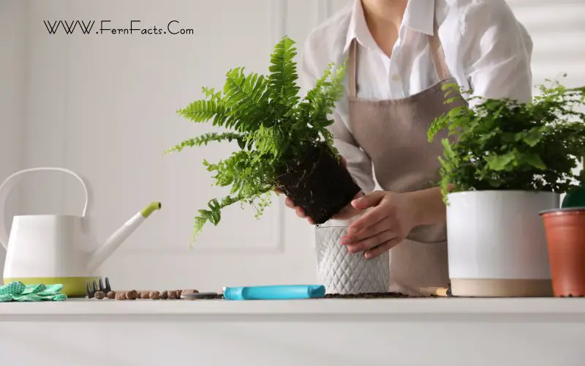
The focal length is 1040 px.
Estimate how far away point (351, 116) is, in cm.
181.0
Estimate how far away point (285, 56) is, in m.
1.228
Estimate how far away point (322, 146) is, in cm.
123.1
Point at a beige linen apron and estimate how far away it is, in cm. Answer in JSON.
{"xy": [406, 165], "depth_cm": 180.8}
